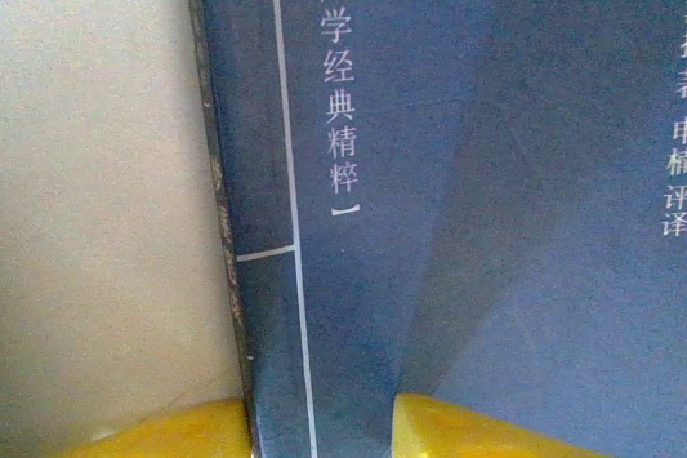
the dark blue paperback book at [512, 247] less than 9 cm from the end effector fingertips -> Yes.
